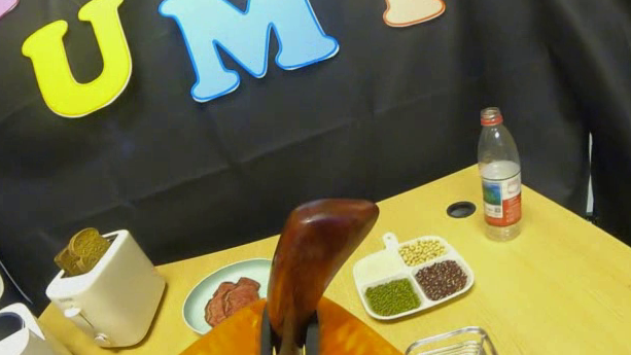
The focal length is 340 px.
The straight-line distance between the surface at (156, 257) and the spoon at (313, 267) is 899mm.
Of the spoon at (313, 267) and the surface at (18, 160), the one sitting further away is the surface at (18, 160).
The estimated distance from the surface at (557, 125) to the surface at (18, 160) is 1452mm.
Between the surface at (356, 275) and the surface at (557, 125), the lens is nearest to the surface at (356, 275).
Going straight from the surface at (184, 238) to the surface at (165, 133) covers 324mm.
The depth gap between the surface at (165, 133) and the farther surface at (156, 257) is 118mm.
